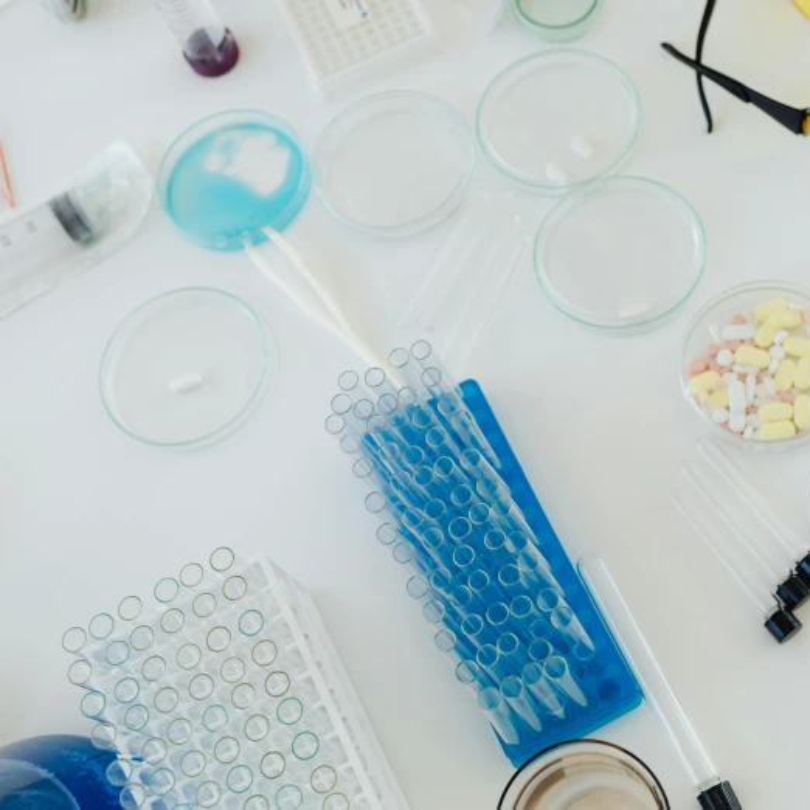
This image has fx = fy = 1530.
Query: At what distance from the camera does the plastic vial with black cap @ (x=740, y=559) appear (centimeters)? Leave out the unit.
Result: 77.3
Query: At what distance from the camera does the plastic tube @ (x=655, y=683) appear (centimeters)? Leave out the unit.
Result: 75.5
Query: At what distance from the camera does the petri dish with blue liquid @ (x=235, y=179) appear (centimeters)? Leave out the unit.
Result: 88.5
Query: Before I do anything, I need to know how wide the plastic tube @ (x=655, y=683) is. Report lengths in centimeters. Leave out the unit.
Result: 1.3
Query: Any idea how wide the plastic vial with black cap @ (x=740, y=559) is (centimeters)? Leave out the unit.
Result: 1.6
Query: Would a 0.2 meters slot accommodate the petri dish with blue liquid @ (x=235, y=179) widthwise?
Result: yes
